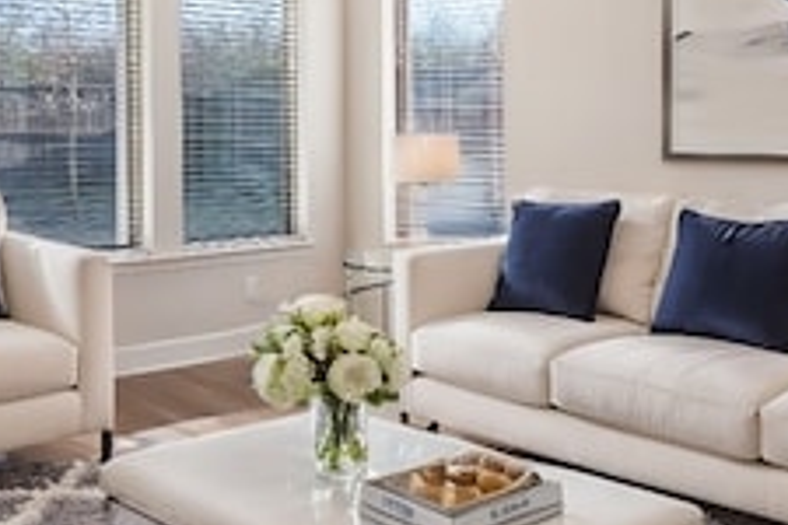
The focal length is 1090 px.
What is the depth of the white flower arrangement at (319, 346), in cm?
238.7
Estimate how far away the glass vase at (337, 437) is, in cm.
245.5
